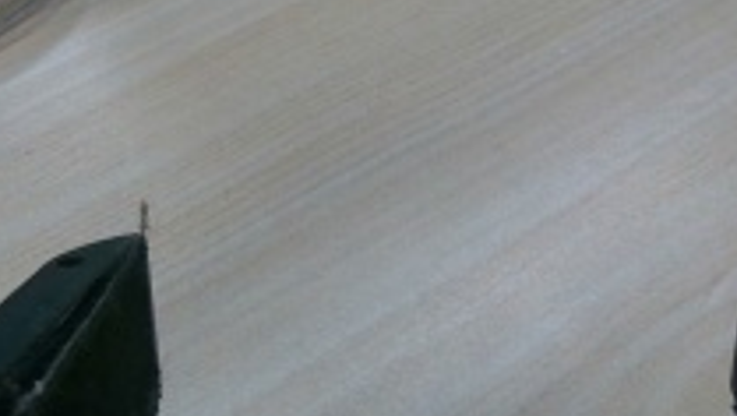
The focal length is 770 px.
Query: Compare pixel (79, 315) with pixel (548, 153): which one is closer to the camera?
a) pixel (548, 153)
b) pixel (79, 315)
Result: b)
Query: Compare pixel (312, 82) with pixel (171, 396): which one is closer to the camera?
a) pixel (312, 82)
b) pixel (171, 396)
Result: b)
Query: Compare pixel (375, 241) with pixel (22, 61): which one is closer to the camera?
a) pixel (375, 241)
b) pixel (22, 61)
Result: a)
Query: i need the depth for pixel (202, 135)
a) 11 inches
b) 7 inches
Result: b)
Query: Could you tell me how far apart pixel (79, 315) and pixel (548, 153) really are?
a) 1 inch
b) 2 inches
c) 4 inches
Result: c)
